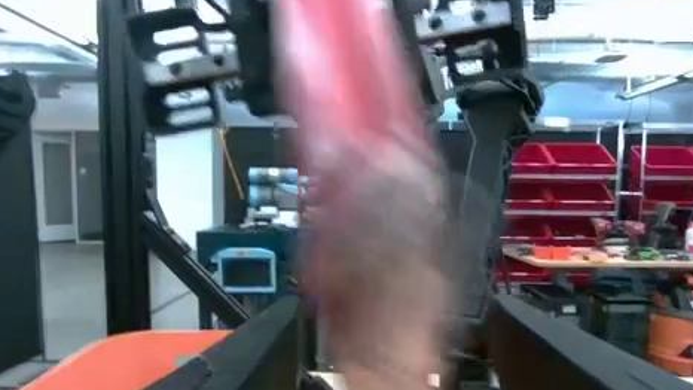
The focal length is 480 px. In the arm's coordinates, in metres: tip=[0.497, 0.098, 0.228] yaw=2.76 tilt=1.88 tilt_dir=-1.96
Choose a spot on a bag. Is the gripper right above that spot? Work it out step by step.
Bag: pixel (368, 185)
Where the gripper would land: (395, 358)
Gap right in the picture: about -0.006 m
Gap up in the picture: about -0.007 m (as if seen from straight overhead; perspective puts the point's pixel above the landing spot)
Picture right, in the arm's axes = (cos(yaw), sin(yaw)) = (cos(2.76), sin(2.76)) = (-0.928, 0.372)
Picture up, in the arm's axes = (-sin(yaw), cos(yaw)) = (-0.372, -0.928)
Move = gap right * picture right + gap up * picture up = -0.006 * (-0.928, 0.372) + (-0.007) * (-0.372, -0.928) = (0.008, 0.004) m
Target = tip + move = (0.497, 0.098) + (0.008, 0.004) = (0.505, 0.102) m
Distance to move = sqrt(0.008^2 + 0.004^2) = 0.009 m
Lined up (within 0.02 m)? 0.009 < 0.02, so yes
